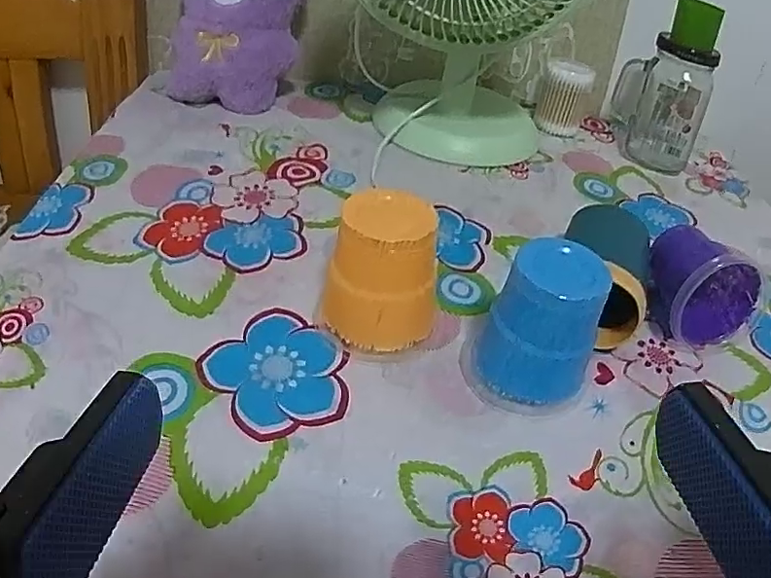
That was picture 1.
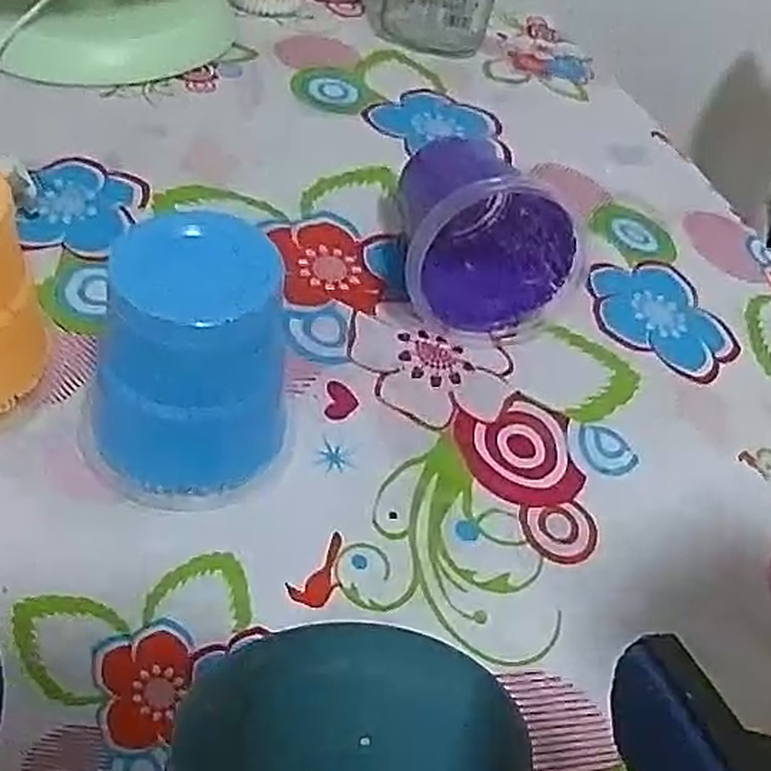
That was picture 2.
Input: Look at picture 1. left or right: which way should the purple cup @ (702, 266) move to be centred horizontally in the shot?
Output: left
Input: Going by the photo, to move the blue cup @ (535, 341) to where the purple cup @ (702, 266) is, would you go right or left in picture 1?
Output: right
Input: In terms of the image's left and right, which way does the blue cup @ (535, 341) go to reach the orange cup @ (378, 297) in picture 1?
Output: left
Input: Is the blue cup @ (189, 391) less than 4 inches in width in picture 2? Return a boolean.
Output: true
